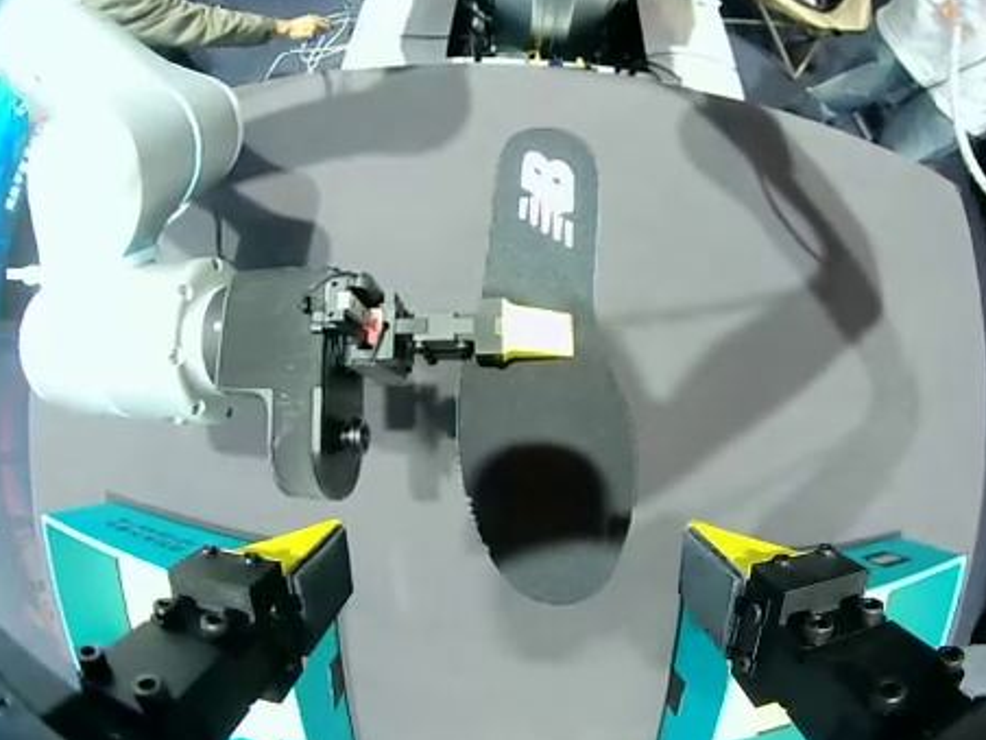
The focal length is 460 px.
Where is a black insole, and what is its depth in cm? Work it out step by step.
Location: (544, 426)
Edges: (460, 379), (607, 358)
Size in the image = √((607 - 460)² + (379 - 358)²) = 148 px
Actual size ≈ 7.5 cm
Depth = focal length · actual size / size in the image = 460 · 7.5 / 148 = 23.3 cm
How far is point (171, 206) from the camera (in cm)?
21.7
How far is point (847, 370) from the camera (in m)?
0.506
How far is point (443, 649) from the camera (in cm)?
43.9
